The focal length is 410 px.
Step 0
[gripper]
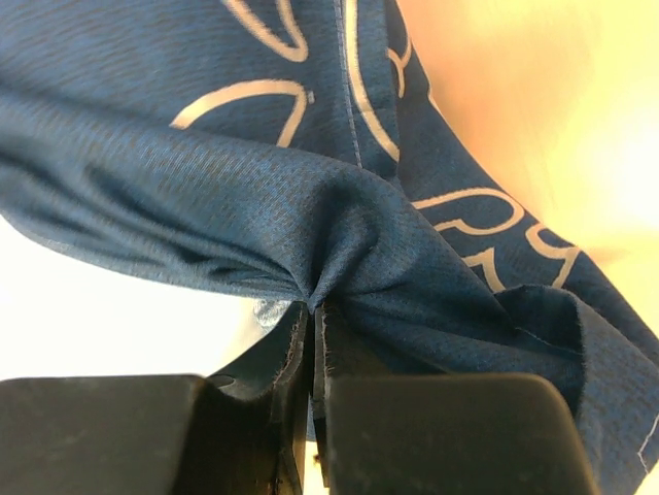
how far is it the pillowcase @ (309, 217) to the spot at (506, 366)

Around 7.3 cm, point to point.

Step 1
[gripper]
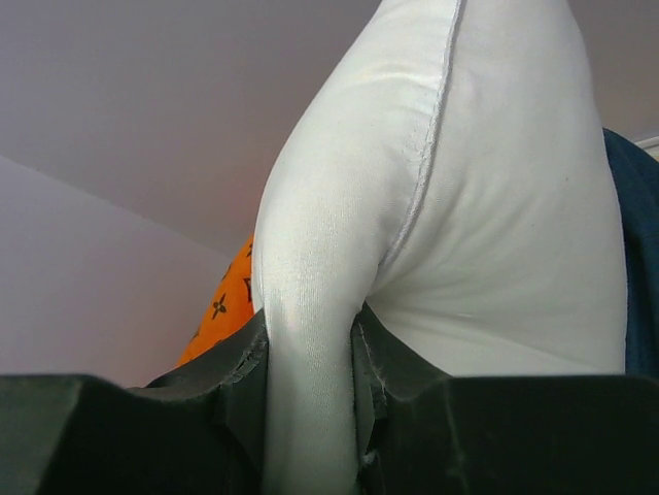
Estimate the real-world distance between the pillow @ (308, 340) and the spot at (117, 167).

Somewhere around 78.0 cm.

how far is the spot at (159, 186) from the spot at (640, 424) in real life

Around 86.6 cm.

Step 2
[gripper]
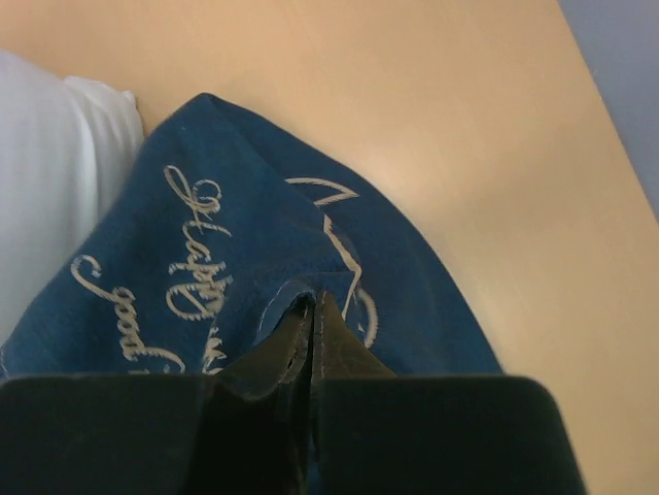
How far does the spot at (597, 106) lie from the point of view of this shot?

I'd estimate 34.3 cm.

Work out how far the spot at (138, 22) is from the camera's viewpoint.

Close to 32.9 cm.

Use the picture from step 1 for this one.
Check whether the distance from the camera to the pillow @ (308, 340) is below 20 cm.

yep

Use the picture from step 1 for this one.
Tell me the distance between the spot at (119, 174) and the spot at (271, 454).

Around 80.6 cm, point to point.

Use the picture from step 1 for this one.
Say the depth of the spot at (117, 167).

Roughly 75.4 cm from the viewpoint.

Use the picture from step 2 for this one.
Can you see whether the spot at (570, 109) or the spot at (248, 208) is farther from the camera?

The spot at (570, 109), by depth.

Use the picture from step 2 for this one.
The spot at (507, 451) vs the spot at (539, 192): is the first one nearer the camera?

yep

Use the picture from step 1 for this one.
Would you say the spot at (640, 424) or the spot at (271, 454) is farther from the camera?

My answer is the spot at (271, 454).

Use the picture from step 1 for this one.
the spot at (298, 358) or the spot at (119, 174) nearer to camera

The spot at (298, 358) is the nearer one.

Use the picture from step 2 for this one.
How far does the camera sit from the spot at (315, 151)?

The camera is 32.5 cm from the spot at (315, 151).

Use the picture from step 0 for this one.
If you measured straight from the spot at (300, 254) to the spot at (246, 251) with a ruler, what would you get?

roughly 2.2 cm

